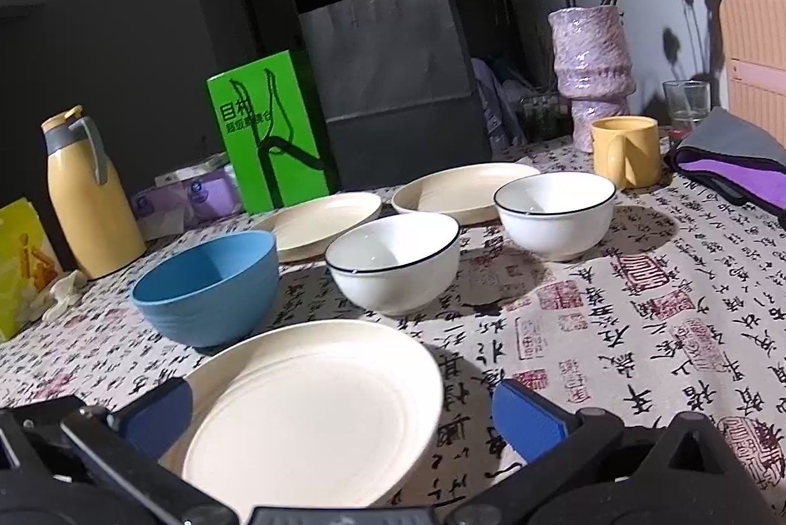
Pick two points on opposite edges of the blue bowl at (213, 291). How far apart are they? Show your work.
Physical span ≈ 12.6 cm
Edge pixels: (148, 320), (278, 268)
Span in the image = √((278 - 148)² + (320 - 268)²) = 140 px
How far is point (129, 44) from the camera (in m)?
2.811
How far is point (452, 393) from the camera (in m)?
0.281
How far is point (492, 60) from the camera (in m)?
2.452
